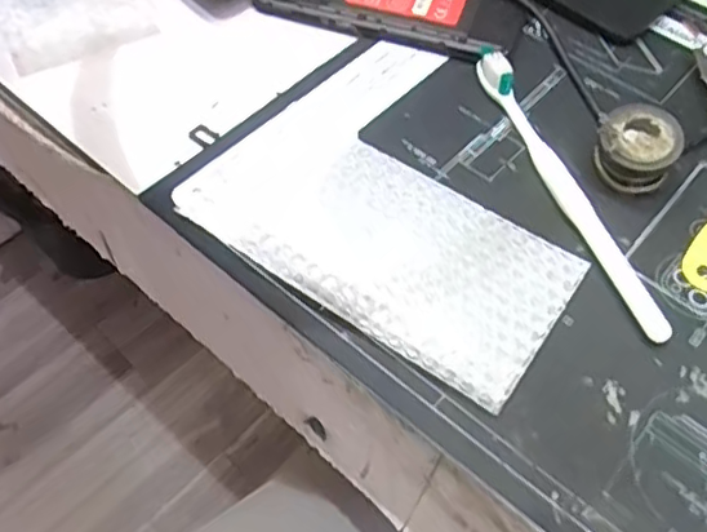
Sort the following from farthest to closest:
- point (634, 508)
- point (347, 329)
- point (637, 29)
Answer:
point (637, 29) > point (347, 329) > point (634, 508)

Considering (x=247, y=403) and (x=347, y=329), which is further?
(x=247, y=403)

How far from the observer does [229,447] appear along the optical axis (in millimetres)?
1106

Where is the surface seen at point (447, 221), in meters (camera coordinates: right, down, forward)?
(0.044, -0.021, 0.344)

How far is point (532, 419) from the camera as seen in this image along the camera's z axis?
0.972ft

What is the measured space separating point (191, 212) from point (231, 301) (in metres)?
0.049

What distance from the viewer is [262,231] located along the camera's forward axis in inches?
13.21

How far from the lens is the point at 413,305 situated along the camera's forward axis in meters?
0.317

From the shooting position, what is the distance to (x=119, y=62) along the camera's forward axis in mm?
417

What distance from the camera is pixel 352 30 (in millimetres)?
433

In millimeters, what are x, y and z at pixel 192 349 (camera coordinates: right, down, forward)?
(-260, 135, 1193)

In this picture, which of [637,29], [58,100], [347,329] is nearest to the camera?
[347,329]

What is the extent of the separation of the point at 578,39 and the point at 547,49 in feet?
0.076

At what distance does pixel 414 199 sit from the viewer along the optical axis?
1.143 feet

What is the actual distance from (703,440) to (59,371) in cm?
106.5

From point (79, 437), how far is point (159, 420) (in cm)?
11.7

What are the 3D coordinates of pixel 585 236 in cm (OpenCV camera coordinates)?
(11.0, -1.4, 35.1)

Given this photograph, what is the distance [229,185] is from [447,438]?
0.158m

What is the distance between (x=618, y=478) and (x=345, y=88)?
0.794 feet

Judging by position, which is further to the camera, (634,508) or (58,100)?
(58,100)

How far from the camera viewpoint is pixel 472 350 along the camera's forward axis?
30.7 cm

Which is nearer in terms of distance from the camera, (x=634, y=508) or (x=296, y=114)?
(x=634, y=508)

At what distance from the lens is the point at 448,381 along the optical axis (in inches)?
11.82
